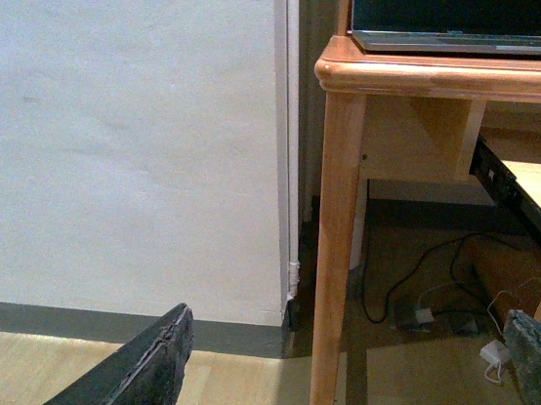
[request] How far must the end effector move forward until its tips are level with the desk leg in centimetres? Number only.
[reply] 30.2
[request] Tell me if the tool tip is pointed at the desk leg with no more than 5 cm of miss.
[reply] Yes
